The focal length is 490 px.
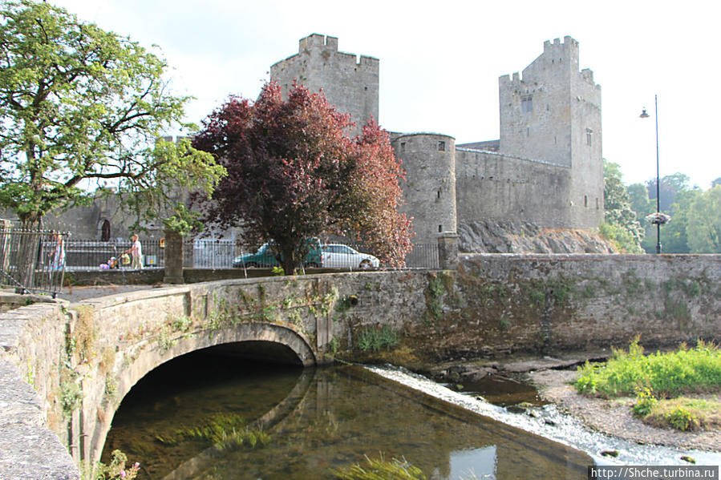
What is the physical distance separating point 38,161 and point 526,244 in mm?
29318

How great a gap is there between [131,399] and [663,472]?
415 inches

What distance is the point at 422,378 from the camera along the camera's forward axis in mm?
13367

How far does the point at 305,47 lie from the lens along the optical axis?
89.6ft

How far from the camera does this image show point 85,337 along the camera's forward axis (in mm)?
6051

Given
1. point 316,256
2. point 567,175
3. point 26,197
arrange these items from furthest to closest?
point 567,175
point 316,256
point 26,197

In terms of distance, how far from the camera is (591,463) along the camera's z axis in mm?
8352

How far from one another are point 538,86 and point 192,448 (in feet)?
128

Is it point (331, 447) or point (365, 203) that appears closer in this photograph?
point (331, 447)

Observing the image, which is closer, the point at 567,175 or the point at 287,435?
the point at 287,435

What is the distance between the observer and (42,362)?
480 cm

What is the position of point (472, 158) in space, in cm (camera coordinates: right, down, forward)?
(760, -554, 3338)

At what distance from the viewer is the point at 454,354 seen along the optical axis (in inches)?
613

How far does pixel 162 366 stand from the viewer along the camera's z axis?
14258mm

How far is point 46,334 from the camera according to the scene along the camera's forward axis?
509 cm

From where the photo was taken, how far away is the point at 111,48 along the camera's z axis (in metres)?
11.3

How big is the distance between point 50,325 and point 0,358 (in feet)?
6.89

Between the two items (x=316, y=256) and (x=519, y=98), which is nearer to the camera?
(x=316, y=256)

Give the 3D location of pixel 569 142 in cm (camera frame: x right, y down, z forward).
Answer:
(1649, -774, 3897)

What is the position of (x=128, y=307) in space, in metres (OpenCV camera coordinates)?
(-3.55, 1.03, 7.55)

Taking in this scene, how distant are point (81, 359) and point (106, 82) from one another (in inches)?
312

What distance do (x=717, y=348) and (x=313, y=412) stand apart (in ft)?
45.0

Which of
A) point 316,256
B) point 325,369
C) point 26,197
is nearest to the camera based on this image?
point 26,197
